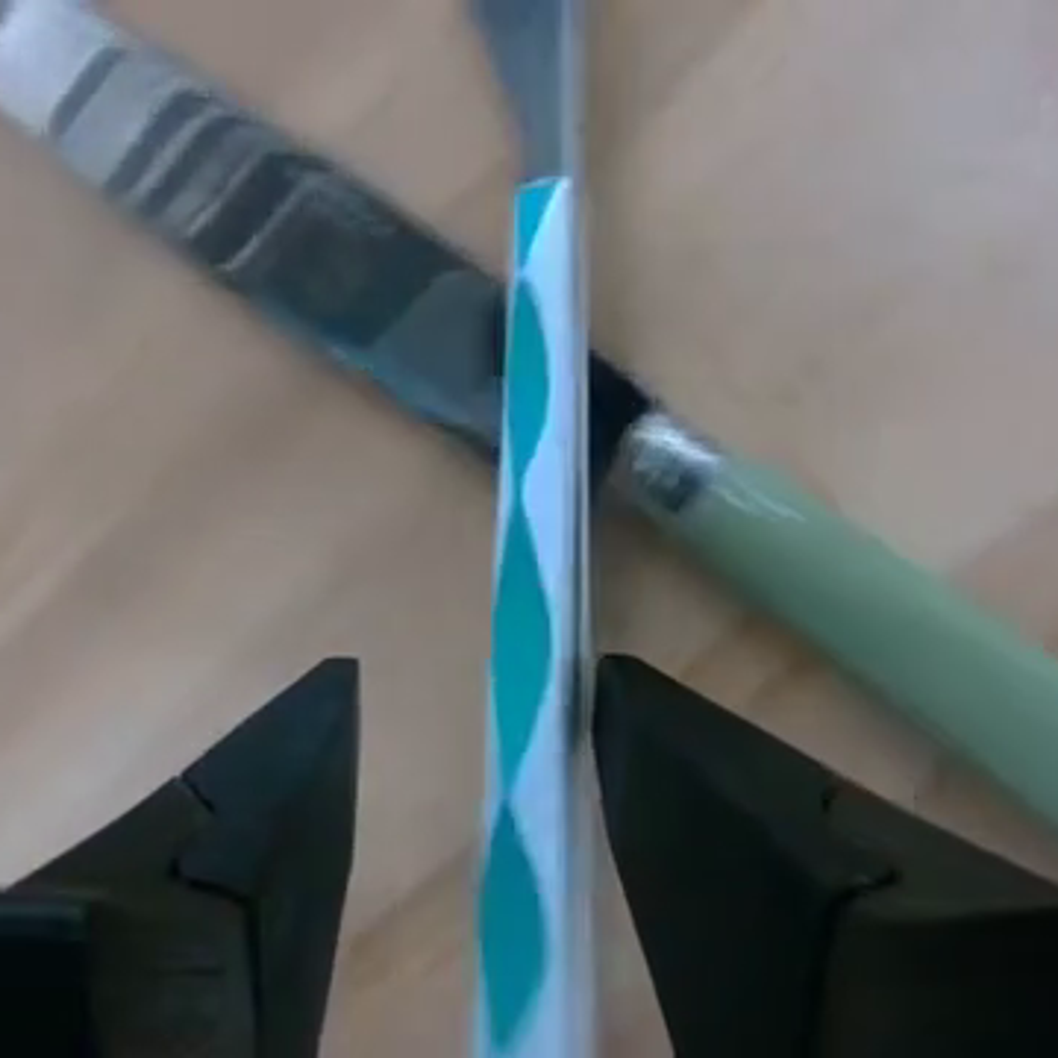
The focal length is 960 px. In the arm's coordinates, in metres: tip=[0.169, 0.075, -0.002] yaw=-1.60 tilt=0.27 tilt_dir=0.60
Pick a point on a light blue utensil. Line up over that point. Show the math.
Light blue utensil: pixel (530, 589)
Going straight down, the gripper lands at: (490, 703)
Offset right in the picture: about 0.005 m
Offset up in the picture: about 0.014 m
Picture right, in the arm's axes = (cos(yaw), sin(yaw)) = (cos(-1.60), sin(-1.60)) = (-0.029, -1.000)
Picture up, in the arm's axes = (-sin(yaw), cos(yaw)) = (1.000, -0.029)
Move = offset right * picture right + offset up * picture up = 0.005 * (-0.029, -1.000) + 0.014 * (1.000, -0.029) = (0.014, -0.005) m
Goal = tip + move = (0.169, 0.075) + (0.014, -0.005) = (0.183, 0.070) m
Length of the move = sqrt(0.014^2 + (-0.005)^2) = 0.015 m
Lined up to begin with (within 0.02 m)? 0.015 < 0.02, so yes
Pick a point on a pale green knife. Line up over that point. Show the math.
Pale green knife: pixel (833, 589)
Going straight down, the gripper lands at: (490, 703)
Offset right in the picture: about 0.039 m
Offset up in the picture: about 0.013 m
Picture right, in the arm's axes = (cos(yaw), sin(yaw)) = (cos(-1.60), sin(-1.60)) = (-0.029, -1.000)
Picture up, in the arm's axes = (-sin(yaw), cos(yaw)) = (1.000, -0.029)
Move = offset right * picture right + offset up * picture up = 0.039 * (-0.029, -1.000) + 0.013 * (1.000, -0.029) = (0.012, -0.039) m
Goal = tip + move = (0.169, 0.075) + (0.012, -0.039) = (0.181, 0.036) m
Length of the move = sqrt(0.012^2 + (-0.039)^2) = 0.041 m
Lined up to begin with (within 0.02 m)? 0.041 >= 0.02, so no
